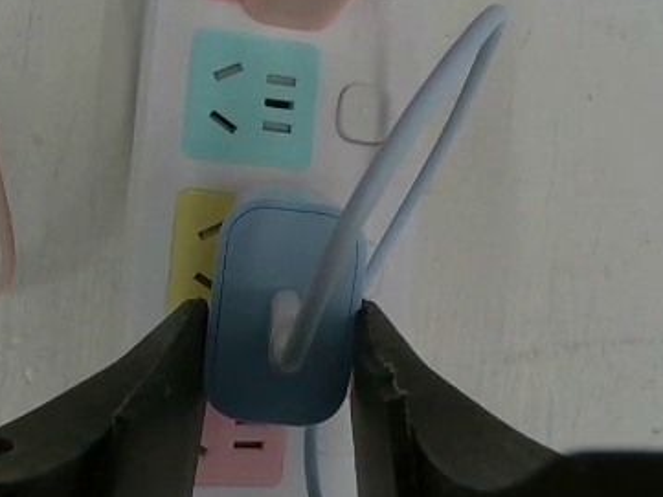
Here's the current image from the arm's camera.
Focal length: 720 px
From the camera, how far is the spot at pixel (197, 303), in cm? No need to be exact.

14 cm

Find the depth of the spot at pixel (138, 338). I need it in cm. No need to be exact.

18 cm

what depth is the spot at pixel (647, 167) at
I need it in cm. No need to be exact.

25 cm

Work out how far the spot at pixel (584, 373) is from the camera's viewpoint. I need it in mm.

245 mm

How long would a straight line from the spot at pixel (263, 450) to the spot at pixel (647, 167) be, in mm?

163 mm

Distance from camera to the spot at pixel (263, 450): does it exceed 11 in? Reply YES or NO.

NO

